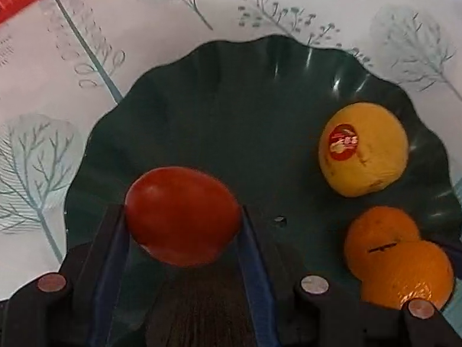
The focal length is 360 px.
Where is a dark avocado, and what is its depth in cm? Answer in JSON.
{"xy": [203, 333], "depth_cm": 13.8}
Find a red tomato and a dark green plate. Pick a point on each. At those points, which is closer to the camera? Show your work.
Red tomato: pixel (183, 215), depth ≈ 10.5 cm
Dark green plate: pixel (239, 90), depth ≈ 23.4 cm
Depths: 10.5 < 23.4
Closer to the camera: red tomato
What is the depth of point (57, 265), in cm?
20.9
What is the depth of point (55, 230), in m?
0.22
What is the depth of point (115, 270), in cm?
9.1
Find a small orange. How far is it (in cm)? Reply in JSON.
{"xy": [381, 235], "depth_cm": 16.4}
